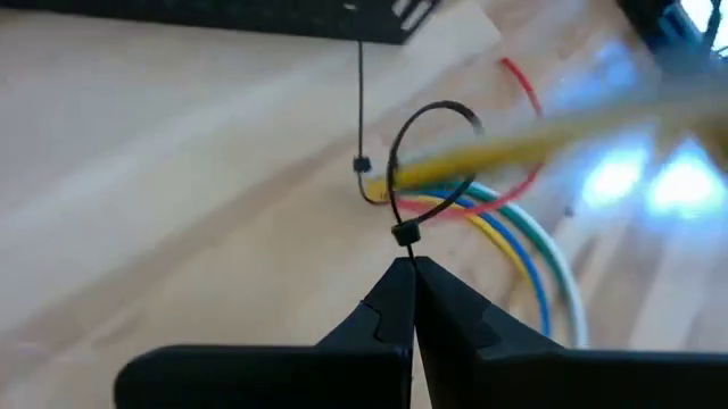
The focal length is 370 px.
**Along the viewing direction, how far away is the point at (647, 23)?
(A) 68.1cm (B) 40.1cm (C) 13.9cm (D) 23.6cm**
(B)

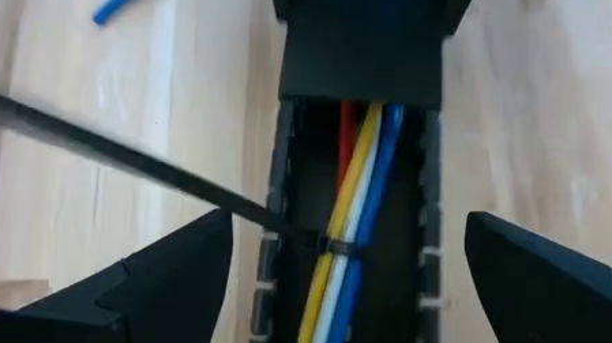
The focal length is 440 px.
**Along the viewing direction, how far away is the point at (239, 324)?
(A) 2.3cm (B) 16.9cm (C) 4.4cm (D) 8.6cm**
(B)

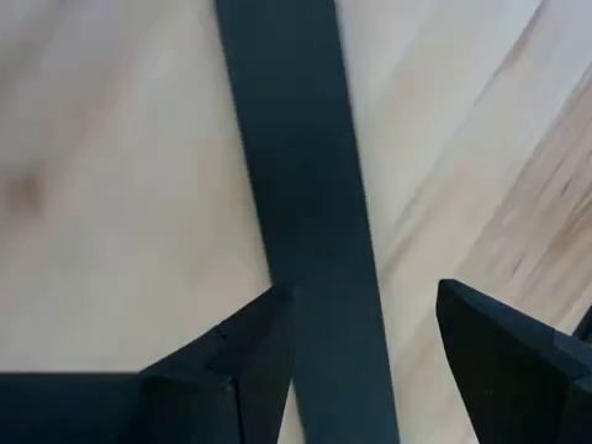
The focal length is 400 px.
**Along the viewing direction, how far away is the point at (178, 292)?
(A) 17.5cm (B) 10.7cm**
(A)

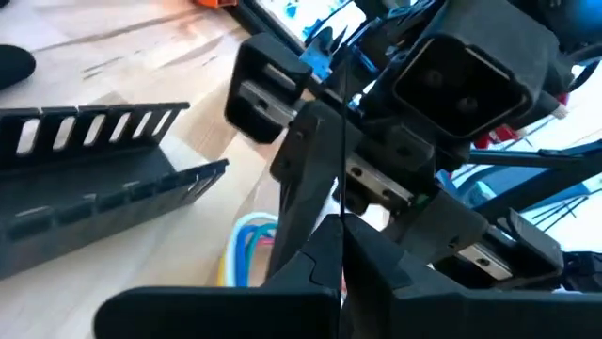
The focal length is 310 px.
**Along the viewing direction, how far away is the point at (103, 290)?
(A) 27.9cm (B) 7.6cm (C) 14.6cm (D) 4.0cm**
(C)

